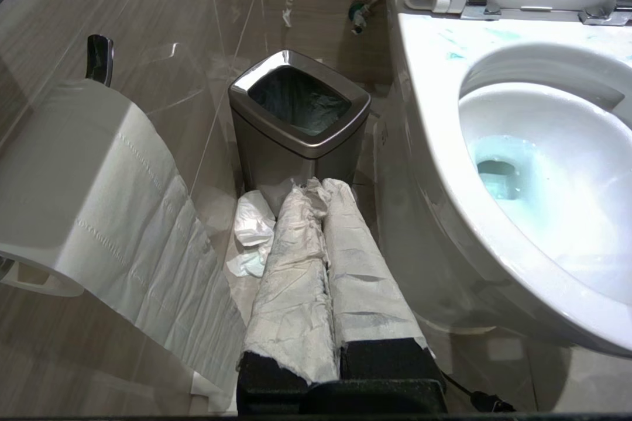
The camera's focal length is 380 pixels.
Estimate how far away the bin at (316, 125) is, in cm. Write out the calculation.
Real span ~ 25.8 cm
Opposite edges: (236, 141), (367, 116)
Apparent span = sqrt((367 - 236)**2 + (141 - 116)**2) = 133 px
Depth = focal length * real span / apparent span = 380 * 25.8 / 133 = 73.7 cm
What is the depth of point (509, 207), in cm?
62.5
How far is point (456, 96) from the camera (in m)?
0.501
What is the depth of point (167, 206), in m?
0.273
